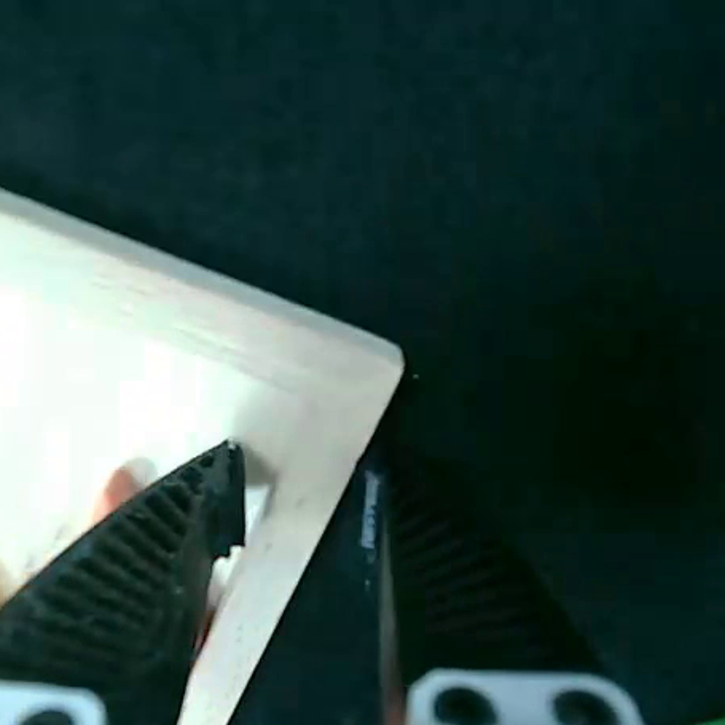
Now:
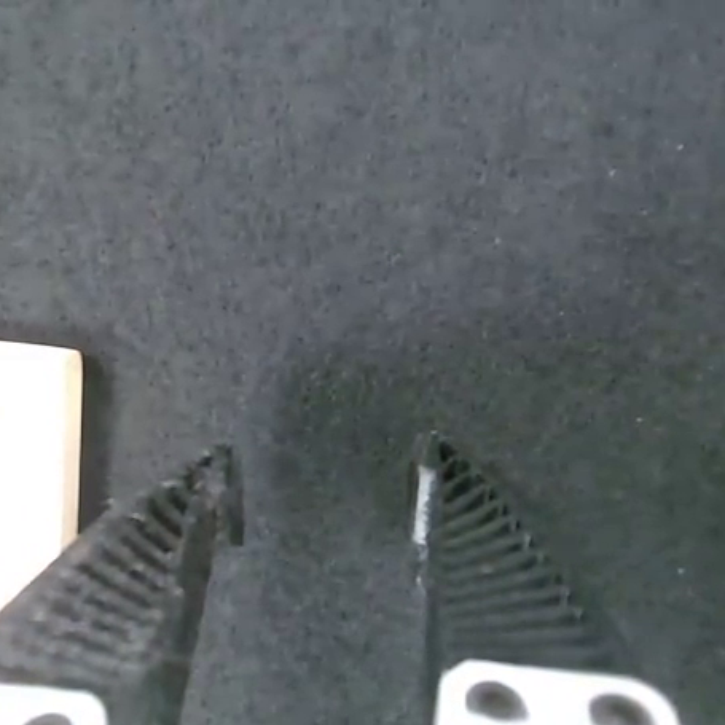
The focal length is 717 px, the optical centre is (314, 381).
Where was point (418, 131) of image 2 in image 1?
out of view
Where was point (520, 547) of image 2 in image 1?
on the gripper
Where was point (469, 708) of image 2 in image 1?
on the gripper
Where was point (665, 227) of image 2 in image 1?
out of view
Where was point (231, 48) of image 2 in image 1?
out of view
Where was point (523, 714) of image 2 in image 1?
on the gripper
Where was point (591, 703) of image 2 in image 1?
on the gripper
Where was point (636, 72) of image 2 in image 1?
out of view
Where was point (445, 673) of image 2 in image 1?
on the gripper
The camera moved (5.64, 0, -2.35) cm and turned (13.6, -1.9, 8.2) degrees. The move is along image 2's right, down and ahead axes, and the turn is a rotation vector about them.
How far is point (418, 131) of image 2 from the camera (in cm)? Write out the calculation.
In image 1: out of view, so can't triangulate
Depth by eye ~ 12.6 cm
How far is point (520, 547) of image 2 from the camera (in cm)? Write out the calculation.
In image 1: it moves with the camera, so can't triangulate
Depth by eye ~ 9.9 cm
